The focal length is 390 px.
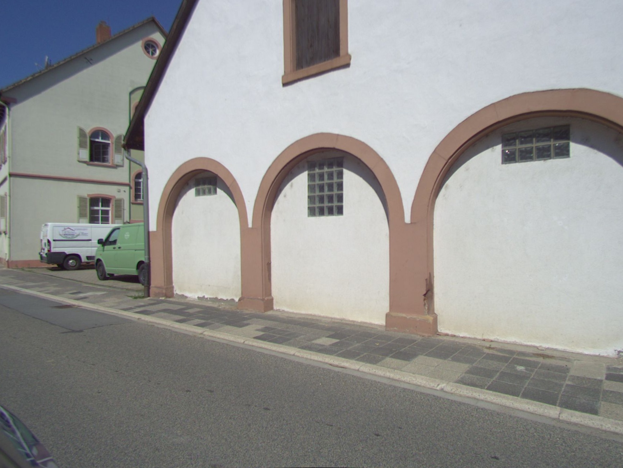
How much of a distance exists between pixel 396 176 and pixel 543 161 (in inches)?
77.4

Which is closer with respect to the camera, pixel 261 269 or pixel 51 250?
pixel 261 269

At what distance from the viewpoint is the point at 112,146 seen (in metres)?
22.5

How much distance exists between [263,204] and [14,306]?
6.55 meters

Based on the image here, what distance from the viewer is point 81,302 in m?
9.84

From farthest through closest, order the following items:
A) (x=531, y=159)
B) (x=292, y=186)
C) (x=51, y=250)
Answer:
1. (x=51, y=250)
2. (x=292, y=186)
3. (x=531, y=159)

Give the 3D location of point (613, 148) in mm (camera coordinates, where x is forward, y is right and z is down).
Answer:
(4568, 3629, -990)

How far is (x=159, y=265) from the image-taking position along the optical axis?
976 cm

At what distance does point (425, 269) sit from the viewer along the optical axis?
5.72 metres

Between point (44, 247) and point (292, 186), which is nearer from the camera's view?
point (292, 186)

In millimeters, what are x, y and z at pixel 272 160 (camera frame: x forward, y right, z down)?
(7493, -742, -1381)

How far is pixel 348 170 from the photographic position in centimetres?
675

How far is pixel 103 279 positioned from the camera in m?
13.8

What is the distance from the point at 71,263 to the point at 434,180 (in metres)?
18.5

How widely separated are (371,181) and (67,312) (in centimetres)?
712

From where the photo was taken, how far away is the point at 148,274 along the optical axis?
12.0 m

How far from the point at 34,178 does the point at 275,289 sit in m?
18.5

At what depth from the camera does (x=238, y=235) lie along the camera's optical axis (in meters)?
8.38

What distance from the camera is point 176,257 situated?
31.9 ft

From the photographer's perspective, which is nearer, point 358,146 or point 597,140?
point 597,140

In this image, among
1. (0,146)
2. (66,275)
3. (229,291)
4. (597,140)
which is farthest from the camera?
(0,146)

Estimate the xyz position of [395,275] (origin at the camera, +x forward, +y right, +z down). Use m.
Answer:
(6.00, 1.31, 0.63)

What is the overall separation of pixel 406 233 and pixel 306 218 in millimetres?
2106
